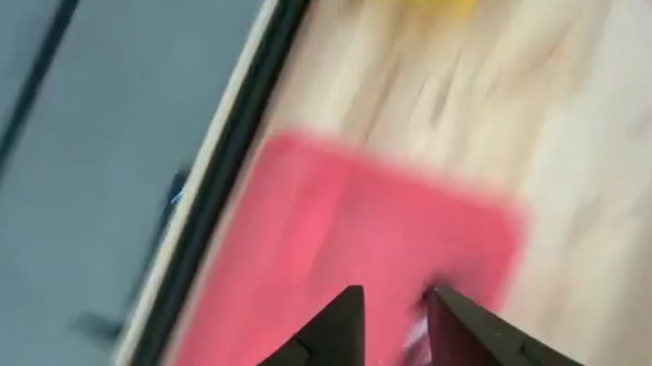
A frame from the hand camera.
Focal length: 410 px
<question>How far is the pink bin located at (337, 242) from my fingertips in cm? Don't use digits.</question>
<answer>twenty-four centimetres</answer>
